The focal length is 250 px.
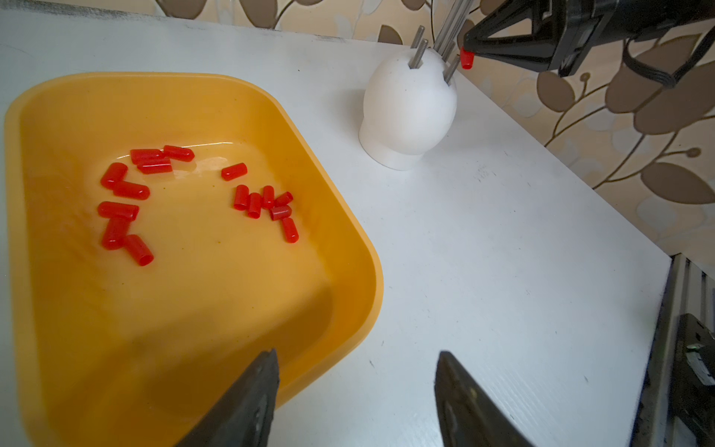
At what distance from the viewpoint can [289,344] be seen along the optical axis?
0.598 ft

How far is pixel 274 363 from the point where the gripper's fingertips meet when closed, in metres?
0.031

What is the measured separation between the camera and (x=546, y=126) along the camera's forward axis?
62.0 cm

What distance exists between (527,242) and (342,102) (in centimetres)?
33.6

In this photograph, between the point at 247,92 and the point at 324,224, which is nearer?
the point at 324,224

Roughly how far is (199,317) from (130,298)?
44 millimetres

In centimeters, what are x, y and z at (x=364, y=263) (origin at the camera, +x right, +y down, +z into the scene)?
(0.6, 2.8, 17.7)

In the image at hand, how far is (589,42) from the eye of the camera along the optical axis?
215 millimetres

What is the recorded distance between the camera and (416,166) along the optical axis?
0.366m

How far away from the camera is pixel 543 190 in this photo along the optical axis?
456mm

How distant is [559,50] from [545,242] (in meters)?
0.242

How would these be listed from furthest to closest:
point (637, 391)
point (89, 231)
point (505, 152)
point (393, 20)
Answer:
point (393, 20) → point (505, 152) → point (637, 391) → point (89, 231)

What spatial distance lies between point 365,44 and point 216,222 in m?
0.540

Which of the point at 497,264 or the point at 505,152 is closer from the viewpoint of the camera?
the point at 497,264

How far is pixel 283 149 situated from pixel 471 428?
231mm

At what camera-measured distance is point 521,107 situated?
652 millimetres

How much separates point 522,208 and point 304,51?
453 mm

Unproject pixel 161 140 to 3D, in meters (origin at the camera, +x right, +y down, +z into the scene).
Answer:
(-0.181, -0.071, 0.230)

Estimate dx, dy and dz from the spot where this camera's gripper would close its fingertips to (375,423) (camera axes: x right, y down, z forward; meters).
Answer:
(0.013, 0.082, 0.079)

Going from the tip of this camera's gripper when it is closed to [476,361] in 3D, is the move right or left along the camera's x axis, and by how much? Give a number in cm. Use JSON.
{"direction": "right", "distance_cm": 10.9}

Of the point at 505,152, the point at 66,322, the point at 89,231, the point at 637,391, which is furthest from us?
the point at 505,152

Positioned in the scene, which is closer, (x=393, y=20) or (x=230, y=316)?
(x=230, y=316)

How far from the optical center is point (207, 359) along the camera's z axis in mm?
163

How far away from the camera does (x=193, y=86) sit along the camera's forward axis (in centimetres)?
21.8

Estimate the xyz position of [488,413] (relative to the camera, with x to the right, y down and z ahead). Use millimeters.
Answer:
(34, 46, 65)

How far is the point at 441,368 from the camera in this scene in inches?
3.44

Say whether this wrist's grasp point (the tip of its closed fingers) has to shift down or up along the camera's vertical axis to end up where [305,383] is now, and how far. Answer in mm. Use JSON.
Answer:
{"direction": "down", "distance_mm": 22}
